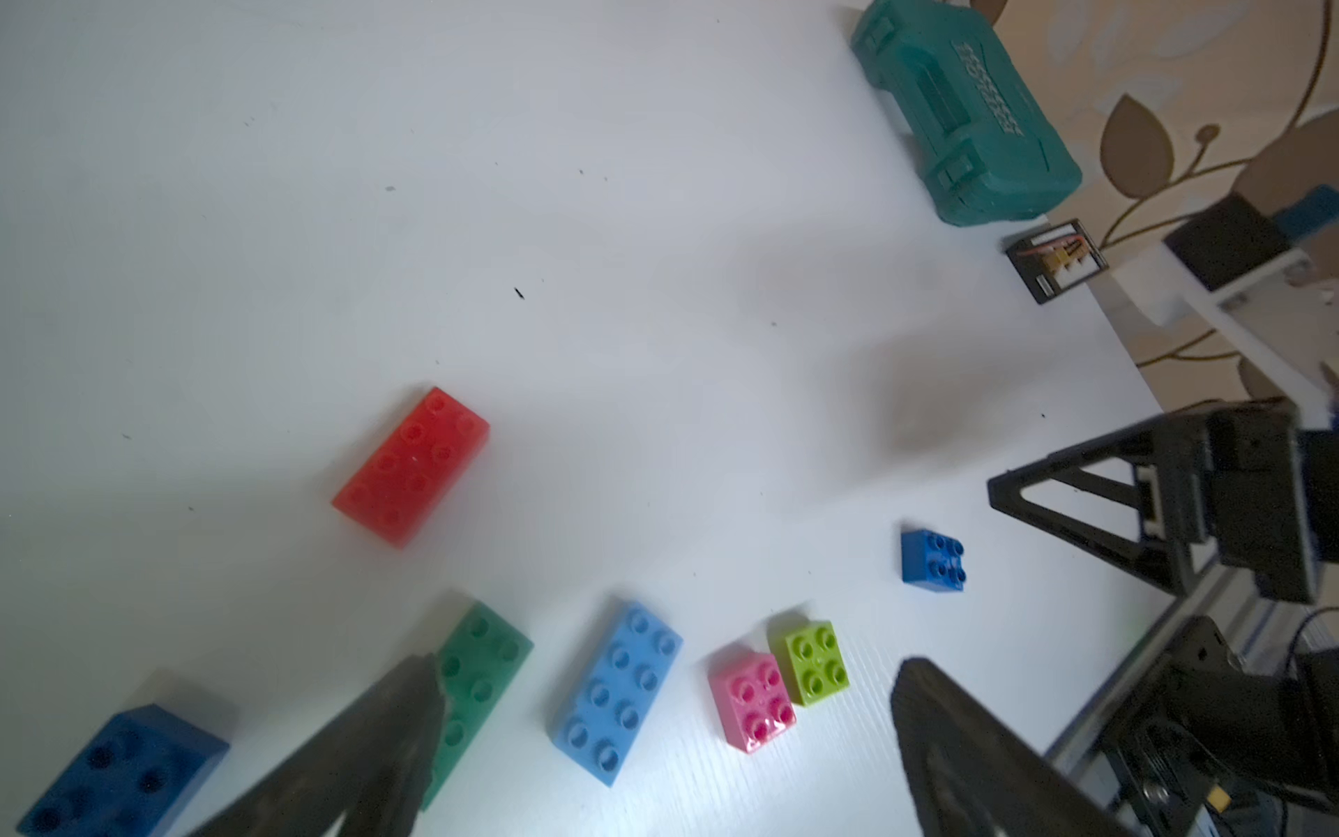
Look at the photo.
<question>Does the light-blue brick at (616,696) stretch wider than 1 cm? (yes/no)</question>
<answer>Yes</answer>
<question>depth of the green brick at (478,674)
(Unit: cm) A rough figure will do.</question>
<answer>19 cm from the camera.</answer>
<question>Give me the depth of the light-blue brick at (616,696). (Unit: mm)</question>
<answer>Around 207 mm.</answer>
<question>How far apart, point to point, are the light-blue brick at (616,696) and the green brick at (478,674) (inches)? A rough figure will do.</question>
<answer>~2 in</answer>
